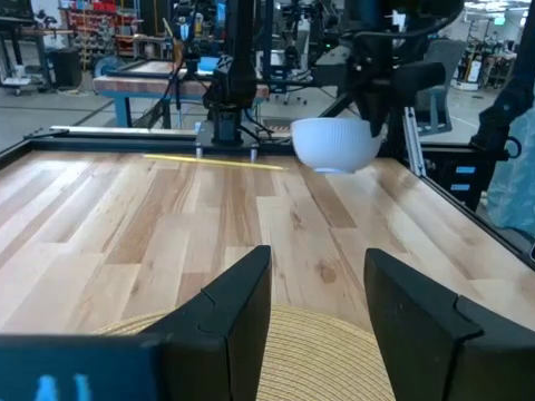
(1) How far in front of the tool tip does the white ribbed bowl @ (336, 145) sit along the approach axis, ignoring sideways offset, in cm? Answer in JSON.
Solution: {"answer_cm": 41.7}
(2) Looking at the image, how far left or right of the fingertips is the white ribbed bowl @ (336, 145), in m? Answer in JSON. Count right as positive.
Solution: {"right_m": 0.051}
